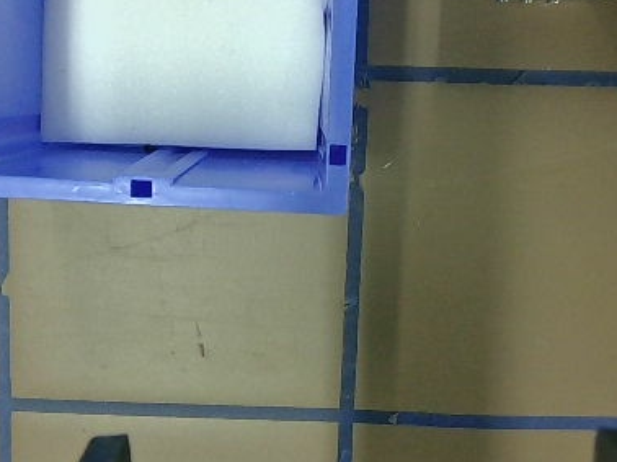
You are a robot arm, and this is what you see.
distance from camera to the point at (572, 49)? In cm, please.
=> It's about 49.2 cm away.
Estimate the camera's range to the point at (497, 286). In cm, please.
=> About 52.5 cm.
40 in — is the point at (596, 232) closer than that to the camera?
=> yep
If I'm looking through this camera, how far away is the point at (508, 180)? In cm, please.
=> 51.0 cm or so.
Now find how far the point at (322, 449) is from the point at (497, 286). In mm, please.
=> About 170 mm, straight-line.
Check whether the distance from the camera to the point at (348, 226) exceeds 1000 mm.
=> nope
